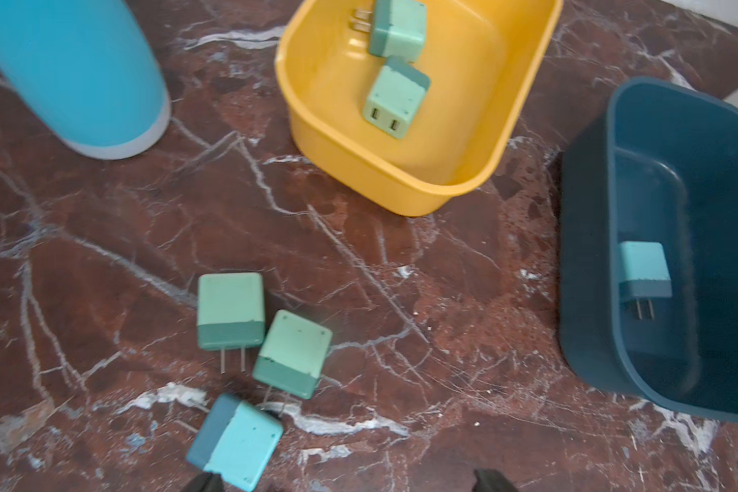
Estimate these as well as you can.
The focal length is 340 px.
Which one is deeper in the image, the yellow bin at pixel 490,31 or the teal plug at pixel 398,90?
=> The yellow bin.
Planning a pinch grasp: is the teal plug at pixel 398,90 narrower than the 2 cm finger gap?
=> No
